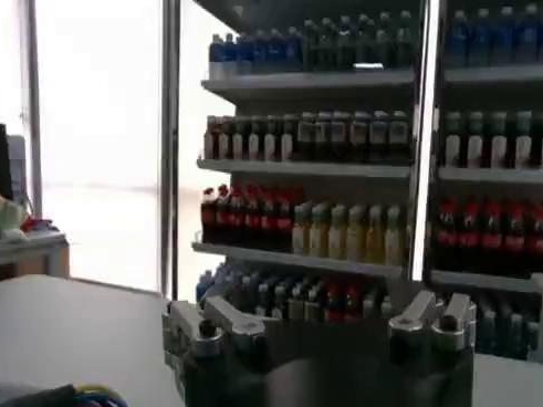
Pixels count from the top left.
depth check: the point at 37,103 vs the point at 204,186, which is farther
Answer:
point at 37,103
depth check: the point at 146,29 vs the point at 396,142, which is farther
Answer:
point at 146,29
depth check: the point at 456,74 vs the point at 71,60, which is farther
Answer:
point at 71,60
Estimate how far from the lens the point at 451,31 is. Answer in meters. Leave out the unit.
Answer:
1.20
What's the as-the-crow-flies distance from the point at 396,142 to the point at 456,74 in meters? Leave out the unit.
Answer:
0.30
